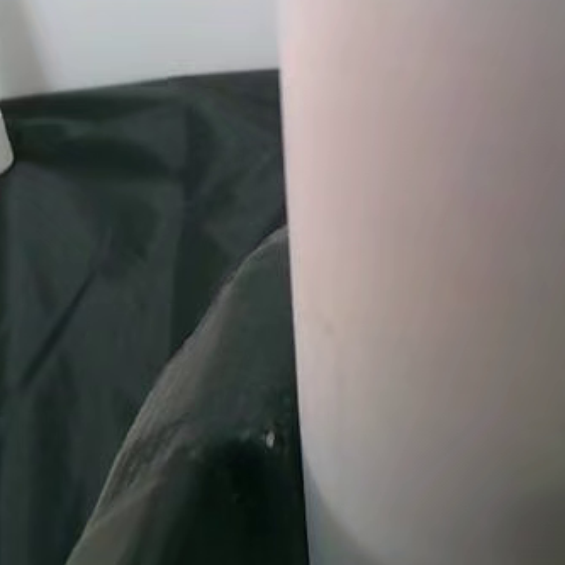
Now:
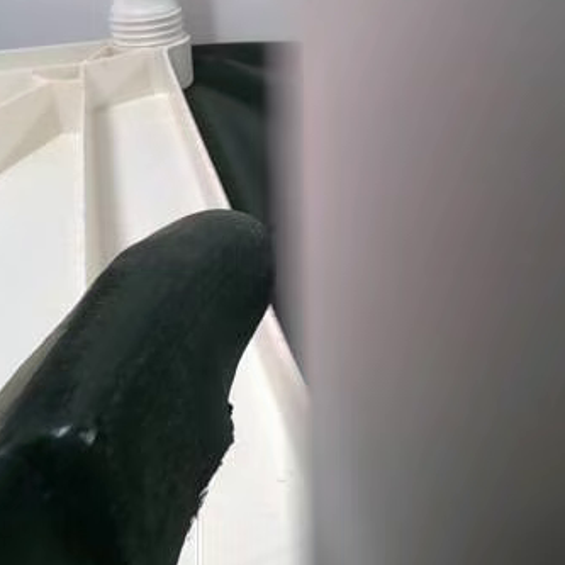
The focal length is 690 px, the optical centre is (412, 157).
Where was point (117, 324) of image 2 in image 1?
on the gripper
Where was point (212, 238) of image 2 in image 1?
on the gripper
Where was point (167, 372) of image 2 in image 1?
on the gripper
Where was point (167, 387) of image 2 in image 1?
on the gripper
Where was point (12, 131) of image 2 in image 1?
out of view
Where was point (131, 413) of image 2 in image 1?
on the gripper
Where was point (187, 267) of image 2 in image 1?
on the gripper
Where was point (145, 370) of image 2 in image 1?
on the gripper
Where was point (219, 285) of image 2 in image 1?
on the gripper
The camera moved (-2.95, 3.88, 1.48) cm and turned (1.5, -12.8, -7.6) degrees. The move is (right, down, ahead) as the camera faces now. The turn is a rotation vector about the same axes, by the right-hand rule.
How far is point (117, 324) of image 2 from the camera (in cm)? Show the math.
In image 1: it moves with the camera, so can't triangulate
Depth ≈ 6.7 cm
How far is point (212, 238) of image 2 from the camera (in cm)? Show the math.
In image 1: it moves with the camera, so can't triangulate
Depth ≈ 8.1 cm
